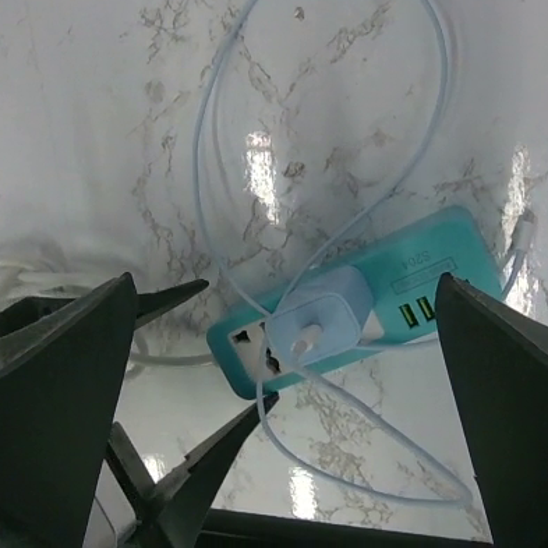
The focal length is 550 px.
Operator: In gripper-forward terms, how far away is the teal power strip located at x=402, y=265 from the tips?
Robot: 7.4 centimeters
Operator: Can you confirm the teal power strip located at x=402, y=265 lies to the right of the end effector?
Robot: yes
